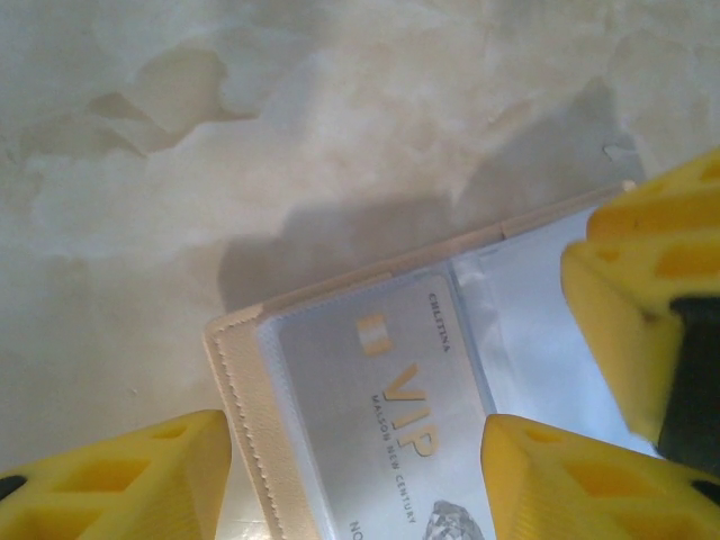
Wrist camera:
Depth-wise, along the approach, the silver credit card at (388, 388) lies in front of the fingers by 3.2 centimeters.
